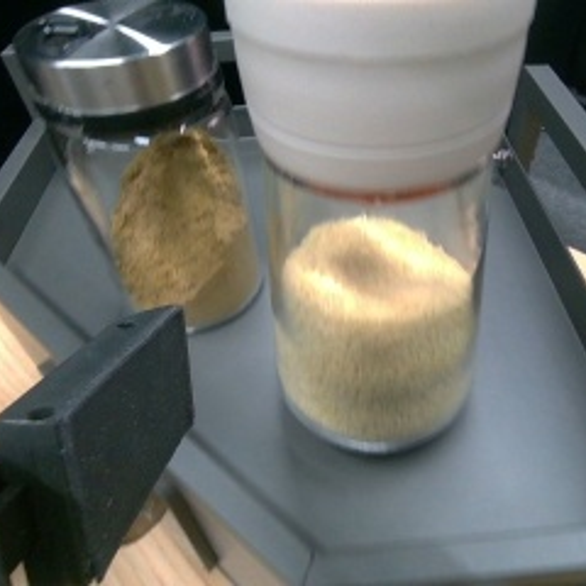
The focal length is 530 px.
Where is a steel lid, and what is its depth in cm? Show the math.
Pixel: (113, 54)
Edges: (26, 74), (208, 38)
Apparent size = √((208 − 26)² + (74 − 38)²) = 186 px
Actual size ≈ 5.8 cm
Depth = focal length × actual size ÷ apparent size = 530 × 5.8 ÷ 186 = 16.5 cm
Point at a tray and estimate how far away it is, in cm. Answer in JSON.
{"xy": [531, 499], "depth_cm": 18.5}
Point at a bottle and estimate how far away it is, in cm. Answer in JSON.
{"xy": [379, 79], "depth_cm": 10.2}
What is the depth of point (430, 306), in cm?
14.9
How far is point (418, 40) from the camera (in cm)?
9.7
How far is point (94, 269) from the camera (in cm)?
25.6
